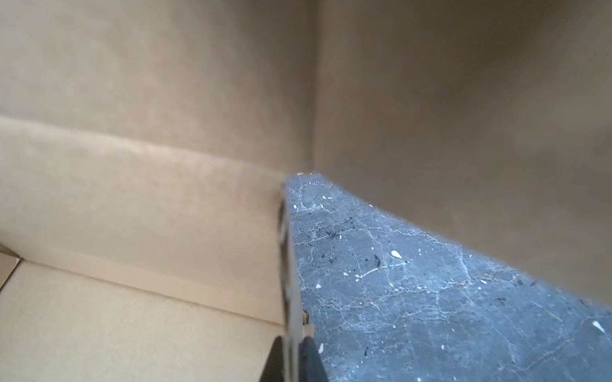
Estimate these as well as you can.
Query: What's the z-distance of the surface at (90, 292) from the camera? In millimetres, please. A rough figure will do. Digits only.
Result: 229
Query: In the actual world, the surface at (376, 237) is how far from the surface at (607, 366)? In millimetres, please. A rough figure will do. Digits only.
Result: 189
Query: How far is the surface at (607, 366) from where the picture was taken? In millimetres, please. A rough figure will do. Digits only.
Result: 214
